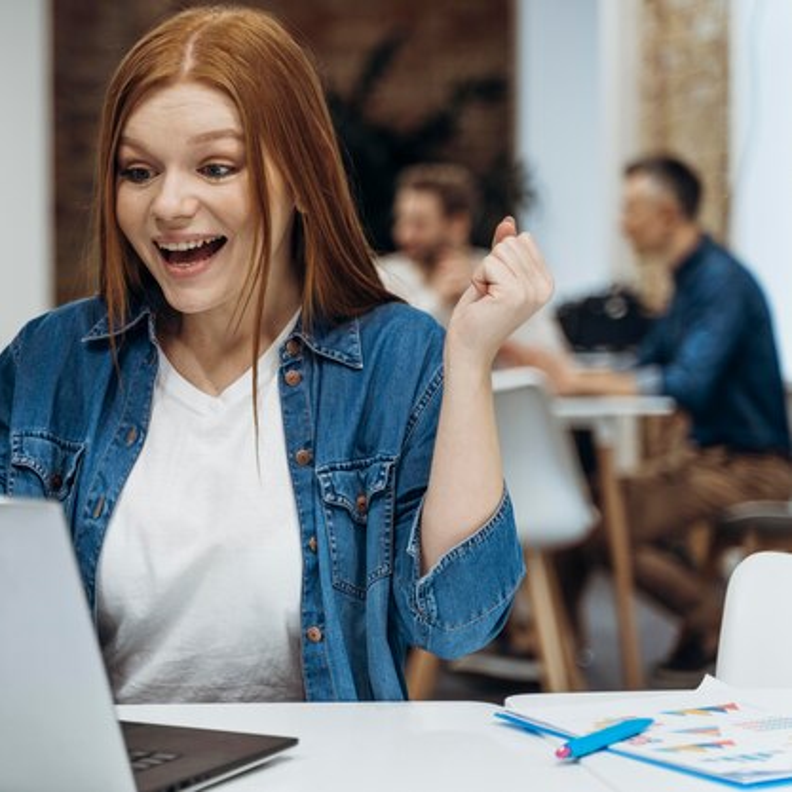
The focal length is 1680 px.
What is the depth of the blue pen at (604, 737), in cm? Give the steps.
Edges: (556, 757), (652, 719)
Real span parallel to the image plane ≈ 7.0 cm
Span in the image = √((652 - 556)² + (757 - 719)²) = 103 px
Distance from the camera = focal length · real span / span in the image = 1680 · 7.0 / 103 = 114.2 cm
